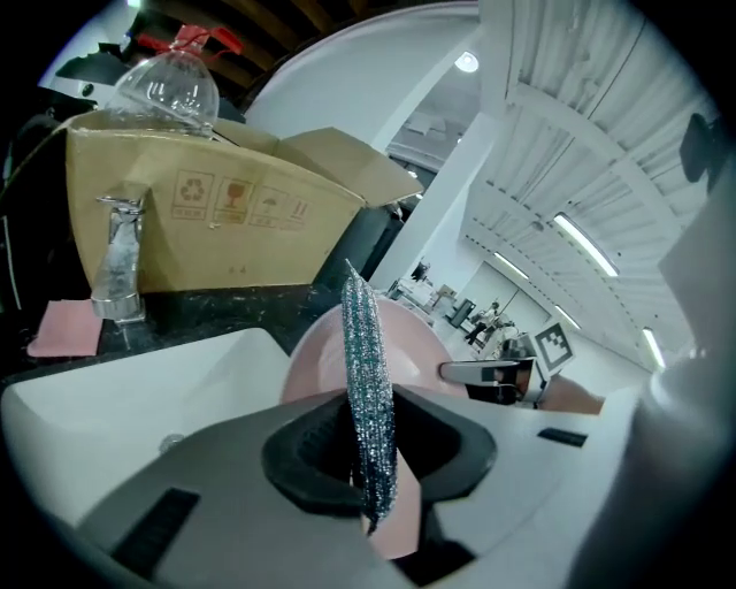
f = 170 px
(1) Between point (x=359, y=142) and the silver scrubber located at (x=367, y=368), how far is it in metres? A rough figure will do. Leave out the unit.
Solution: 0.83
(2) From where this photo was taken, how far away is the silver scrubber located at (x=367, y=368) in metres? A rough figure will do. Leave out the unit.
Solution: 0.08
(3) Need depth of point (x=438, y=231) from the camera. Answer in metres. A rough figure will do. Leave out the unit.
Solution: 1.38
